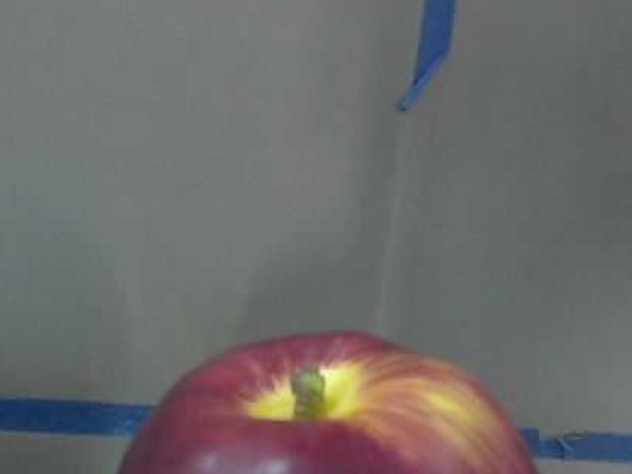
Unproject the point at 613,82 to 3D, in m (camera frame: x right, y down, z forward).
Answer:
(0.091, -0.047, 0.230)

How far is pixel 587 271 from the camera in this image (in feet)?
0.759

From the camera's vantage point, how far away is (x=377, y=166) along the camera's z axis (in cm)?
21.2

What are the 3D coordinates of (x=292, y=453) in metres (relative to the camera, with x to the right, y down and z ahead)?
(-0.004, 0.040, 0.127)

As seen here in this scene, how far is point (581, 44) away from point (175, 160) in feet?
0.420

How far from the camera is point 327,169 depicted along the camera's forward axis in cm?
20.8

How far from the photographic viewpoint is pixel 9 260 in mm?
187

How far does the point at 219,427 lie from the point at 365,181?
97 millimetres

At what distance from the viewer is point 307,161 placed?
0.677ft

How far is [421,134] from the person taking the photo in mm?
215

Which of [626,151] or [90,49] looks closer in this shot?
[90,49]

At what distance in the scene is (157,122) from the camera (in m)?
0.195

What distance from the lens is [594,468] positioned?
23.7 cm

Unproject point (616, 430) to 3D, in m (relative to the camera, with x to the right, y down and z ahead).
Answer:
(0.098, 0.064, 0.238)

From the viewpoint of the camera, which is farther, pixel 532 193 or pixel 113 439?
pixel 532 193

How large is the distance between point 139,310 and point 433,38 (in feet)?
0.382

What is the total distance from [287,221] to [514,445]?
0.282 feet

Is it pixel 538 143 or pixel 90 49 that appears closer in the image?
pixel 90 49

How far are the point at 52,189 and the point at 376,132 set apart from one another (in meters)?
0.094

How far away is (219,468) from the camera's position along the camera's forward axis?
12.7cm

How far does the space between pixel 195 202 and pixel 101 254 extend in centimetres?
3.0
